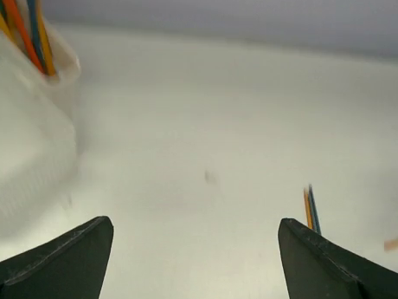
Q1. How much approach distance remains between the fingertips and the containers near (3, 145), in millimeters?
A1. About 222 millimeters.

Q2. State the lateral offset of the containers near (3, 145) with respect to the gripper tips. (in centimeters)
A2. 25 centimeters left, approximately.

